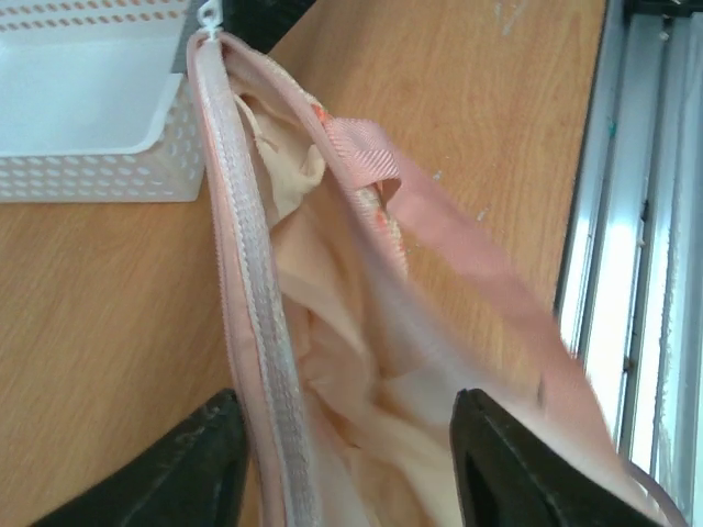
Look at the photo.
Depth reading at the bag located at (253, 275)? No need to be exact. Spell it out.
Ten centimetres
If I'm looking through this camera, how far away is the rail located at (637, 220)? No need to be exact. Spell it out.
Twenty-nine centimetres
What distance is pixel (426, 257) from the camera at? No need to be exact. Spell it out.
Thirty centimetres
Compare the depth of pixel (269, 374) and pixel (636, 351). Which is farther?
Pixel (636, 351)
